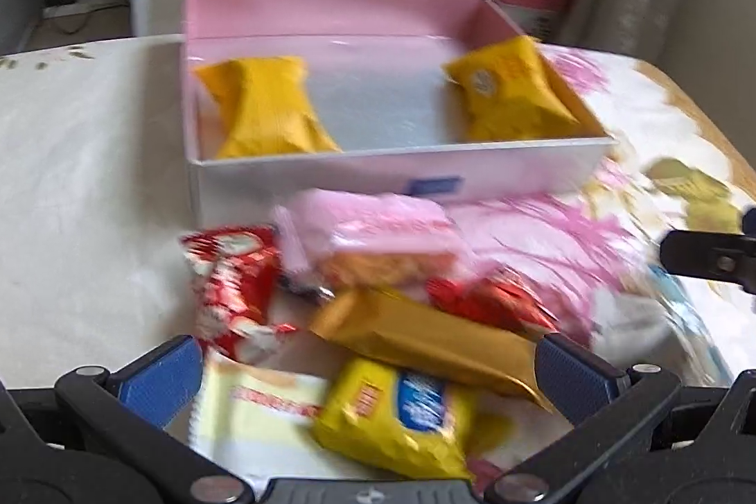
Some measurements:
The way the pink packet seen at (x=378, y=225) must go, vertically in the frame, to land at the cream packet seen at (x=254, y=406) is down.
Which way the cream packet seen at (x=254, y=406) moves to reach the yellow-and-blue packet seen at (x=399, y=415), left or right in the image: right.
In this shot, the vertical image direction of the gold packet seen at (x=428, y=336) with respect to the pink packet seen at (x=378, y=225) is down.
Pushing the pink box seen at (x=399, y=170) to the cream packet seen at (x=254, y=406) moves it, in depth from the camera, closer
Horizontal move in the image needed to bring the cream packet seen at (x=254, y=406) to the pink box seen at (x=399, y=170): right.
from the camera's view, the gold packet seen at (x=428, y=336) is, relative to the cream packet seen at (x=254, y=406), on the right.
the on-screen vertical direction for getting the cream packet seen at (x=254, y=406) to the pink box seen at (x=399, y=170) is up
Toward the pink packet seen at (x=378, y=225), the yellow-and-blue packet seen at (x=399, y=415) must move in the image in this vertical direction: up.
